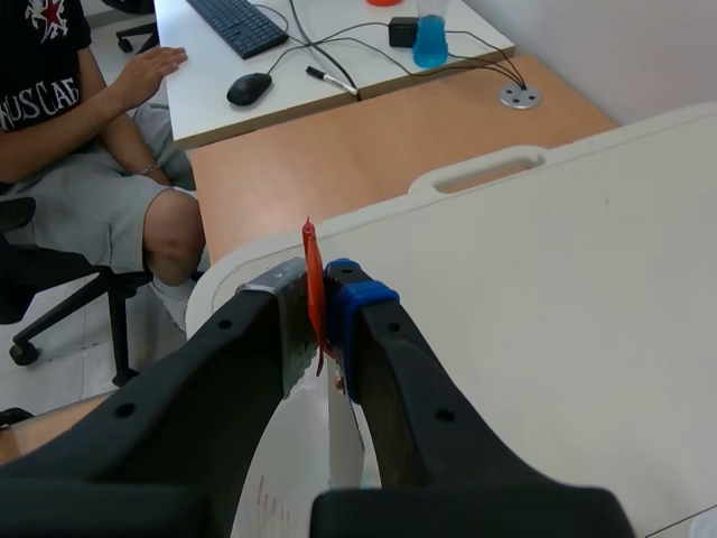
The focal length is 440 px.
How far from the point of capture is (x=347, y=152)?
2.383 feet

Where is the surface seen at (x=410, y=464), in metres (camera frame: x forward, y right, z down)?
(0.063, 0.007, 0.029)

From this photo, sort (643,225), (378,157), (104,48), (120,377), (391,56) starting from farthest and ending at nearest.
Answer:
(104,48) > (120,377) > (391,56) > (378,157) > (643,225)

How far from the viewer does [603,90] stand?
73.0 centimetres

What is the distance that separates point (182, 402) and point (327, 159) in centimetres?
68.2

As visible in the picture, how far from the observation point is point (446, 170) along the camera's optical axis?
394 millimetres

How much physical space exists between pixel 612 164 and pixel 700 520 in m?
0.27

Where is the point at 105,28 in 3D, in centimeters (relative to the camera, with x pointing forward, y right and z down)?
(243.7, -146.5, -134.1)

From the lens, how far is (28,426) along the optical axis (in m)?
0.50

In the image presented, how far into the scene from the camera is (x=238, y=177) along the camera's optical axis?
71.0 cm

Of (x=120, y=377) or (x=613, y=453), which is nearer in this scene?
(x=613, y=453)

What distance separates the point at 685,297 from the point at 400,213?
0.21 meters

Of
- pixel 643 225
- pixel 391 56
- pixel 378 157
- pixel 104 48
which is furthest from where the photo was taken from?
pixel 104 48

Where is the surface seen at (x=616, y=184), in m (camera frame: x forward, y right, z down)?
(0.357, 0.206, -0.067)

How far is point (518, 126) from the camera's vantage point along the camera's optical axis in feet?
2.41

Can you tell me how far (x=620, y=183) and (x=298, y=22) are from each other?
0.85 m

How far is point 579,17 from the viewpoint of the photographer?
0.72 m

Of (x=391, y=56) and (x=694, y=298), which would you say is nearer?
(x=694, y=298)

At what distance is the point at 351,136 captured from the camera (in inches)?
29.61

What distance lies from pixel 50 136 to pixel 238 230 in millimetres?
527

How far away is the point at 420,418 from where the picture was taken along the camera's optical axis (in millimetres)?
65

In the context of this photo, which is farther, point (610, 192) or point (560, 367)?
point (610, 192)

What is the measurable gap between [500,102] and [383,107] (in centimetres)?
20.7
